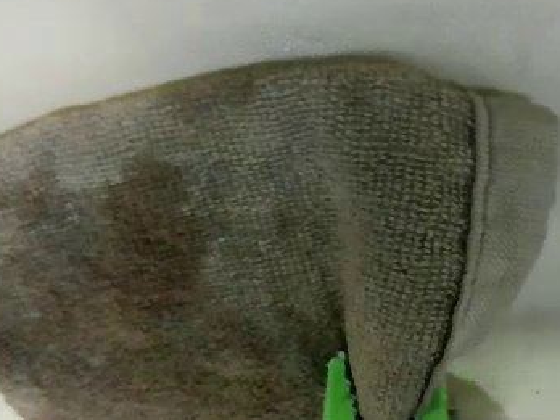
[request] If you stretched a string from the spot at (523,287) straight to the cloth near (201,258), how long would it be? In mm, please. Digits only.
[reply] 82
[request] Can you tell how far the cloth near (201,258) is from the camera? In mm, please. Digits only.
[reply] 134
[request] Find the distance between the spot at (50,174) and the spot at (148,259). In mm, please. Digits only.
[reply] 33
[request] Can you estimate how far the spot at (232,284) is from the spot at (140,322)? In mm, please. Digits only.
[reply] 28
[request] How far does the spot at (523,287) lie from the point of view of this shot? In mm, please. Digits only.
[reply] 142
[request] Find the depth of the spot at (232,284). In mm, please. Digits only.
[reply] 136
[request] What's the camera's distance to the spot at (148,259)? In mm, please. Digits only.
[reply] 137
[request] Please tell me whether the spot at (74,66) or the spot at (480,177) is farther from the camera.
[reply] spot at (74,66)
